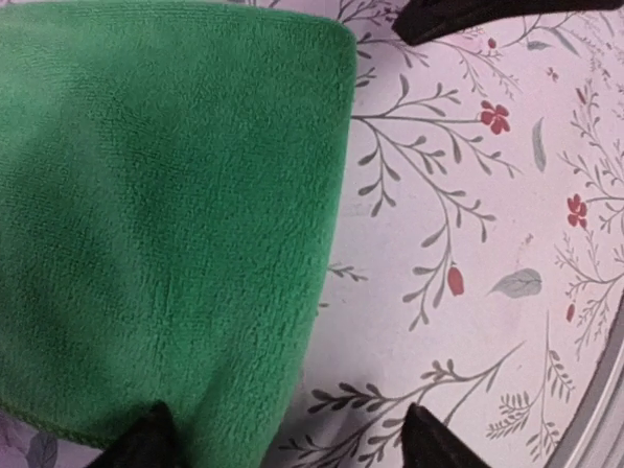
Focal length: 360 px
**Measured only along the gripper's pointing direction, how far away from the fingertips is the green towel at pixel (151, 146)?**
0.039 m

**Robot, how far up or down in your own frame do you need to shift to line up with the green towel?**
0.071 m up

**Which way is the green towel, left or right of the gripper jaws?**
left

